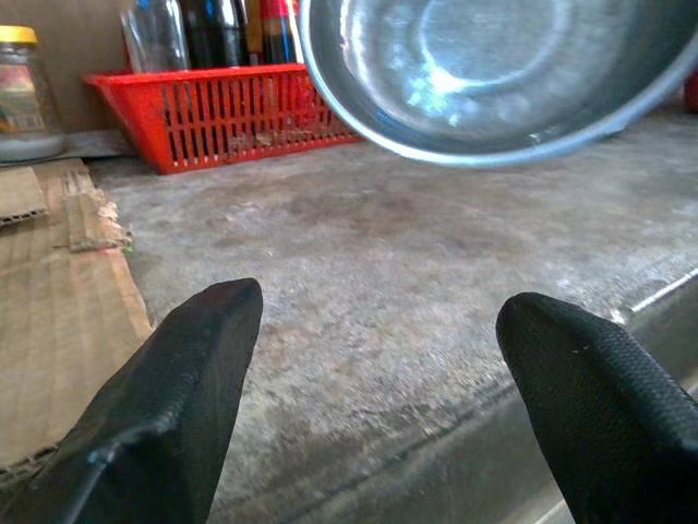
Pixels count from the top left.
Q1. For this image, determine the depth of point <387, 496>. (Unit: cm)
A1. about 11.9 centimetres

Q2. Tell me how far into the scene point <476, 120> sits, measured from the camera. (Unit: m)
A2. about 0.195 metres

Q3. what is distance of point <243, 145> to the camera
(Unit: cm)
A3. about 41.6 centimetres

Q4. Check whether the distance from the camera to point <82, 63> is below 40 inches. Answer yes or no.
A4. yes

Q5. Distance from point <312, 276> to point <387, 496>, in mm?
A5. about 105 millimetres

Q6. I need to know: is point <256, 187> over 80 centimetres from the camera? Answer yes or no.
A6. no

